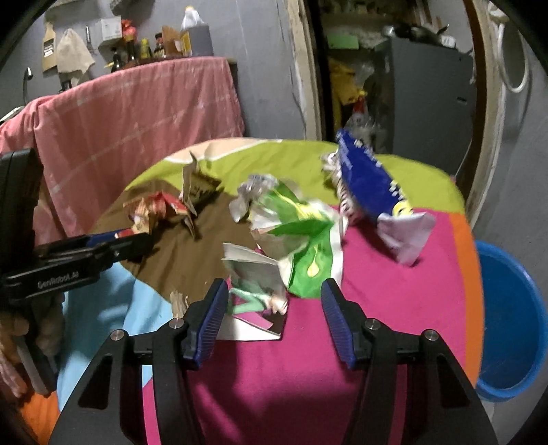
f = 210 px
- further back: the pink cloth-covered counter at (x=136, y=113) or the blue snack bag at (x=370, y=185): the pink cloth-covered counter
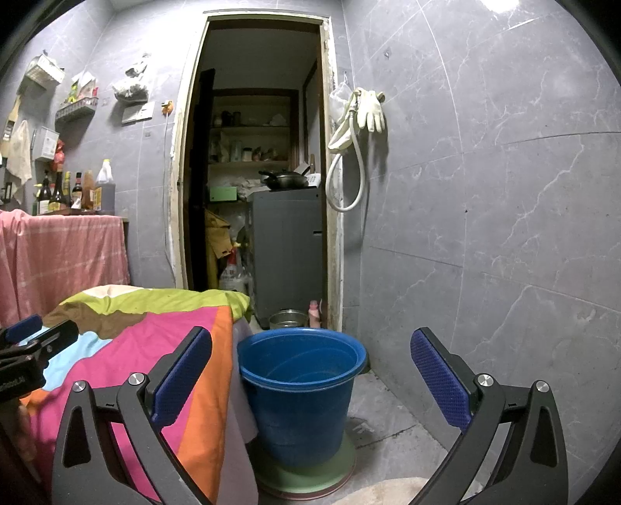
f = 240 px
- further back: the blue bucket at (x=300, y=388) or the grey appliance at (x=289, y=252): the grey appliance
